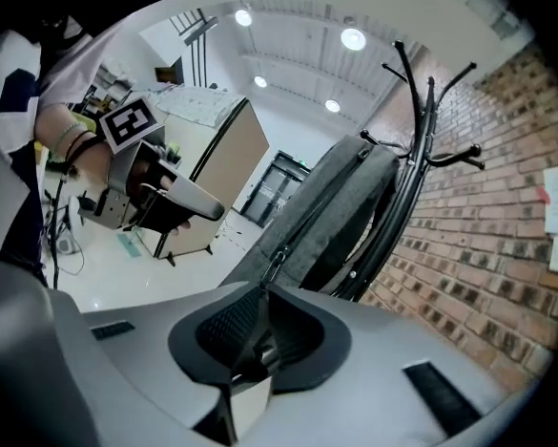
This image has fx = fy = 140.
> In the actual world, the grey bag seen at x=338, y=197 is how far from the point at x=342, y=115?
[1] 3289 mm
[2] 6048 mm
2
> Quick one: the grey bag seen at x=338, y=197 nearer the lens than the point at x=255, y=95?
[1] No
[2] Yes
2
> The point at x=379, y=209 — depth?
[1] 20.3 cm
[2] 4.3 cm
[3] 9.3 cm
1
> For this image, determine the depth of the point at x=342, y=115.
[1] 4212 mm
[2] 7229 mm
1
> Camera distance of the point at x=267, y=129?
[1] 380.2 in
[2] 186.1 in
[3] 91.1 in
2
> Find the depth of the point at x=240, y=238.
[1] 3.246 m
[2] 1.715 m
1
